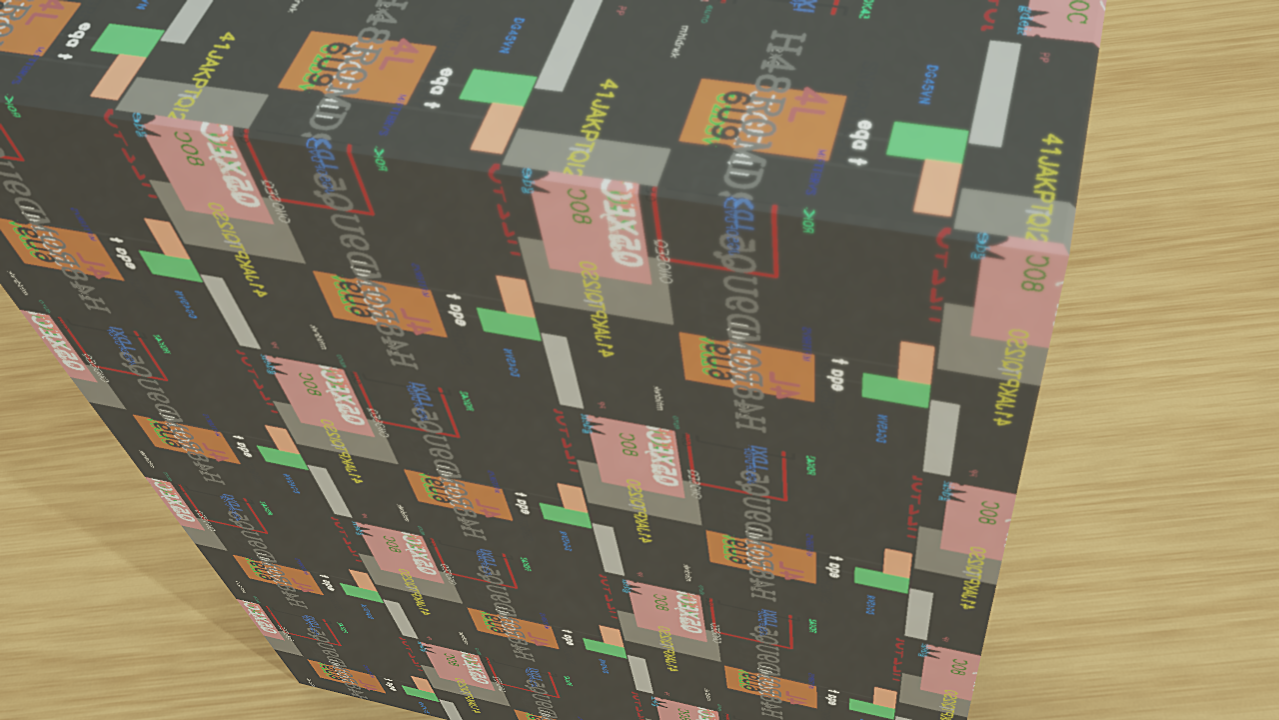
Report the depth value at the spot at pixel (121, 548). I need it in cm. A rough figure will do. Answer in JSON. Answer: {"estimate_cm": 38}
Report the depth value at the spot at pixel (1125, 137). I need it in cm. A rough figure will do. Answer in JSON. Answer: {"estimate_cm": 43}
Report the depth value at the spot at pixel (642, 508). I need it in cm. A rough figure will do. Answer in JSON. Answer: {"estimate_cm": 22}
